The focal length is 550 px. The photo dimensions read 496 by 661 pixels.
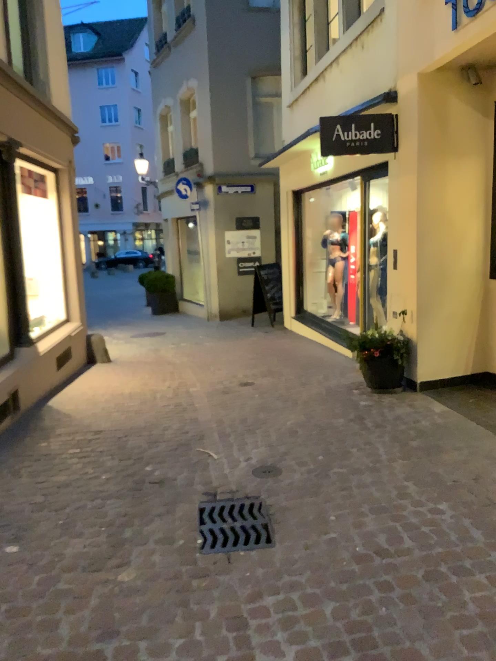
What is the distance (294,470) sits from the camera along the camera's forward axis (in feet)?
11.7

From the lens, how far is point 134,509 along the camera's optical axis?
3078 millimetres

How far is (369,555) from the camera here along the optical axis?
2.50 m

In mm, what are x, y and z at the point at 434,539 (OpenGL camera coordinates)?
(873, -1010, -2582)

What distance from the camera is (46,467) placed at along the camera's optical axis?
3.71m

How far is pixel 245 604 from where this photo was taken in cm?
220

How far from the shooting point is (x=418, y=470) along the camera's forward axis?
339cm

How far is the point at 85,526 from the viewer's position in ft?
9.41

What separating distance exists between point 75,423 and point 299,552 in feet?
8.91

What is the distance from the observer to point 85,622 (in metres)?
2.10

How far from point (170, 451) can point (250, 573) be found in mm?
1654

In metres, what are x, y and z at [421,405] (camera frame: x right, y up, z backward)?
(1.48, -0.70, -4.70)

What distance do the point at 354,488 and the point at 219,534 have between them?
87 cm

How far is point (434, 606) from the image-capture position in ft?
6.92

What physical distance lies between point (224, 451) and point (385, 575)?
5.89 ft

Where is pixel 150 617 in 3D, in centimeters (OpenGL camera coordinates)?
(-37, -113, -213)
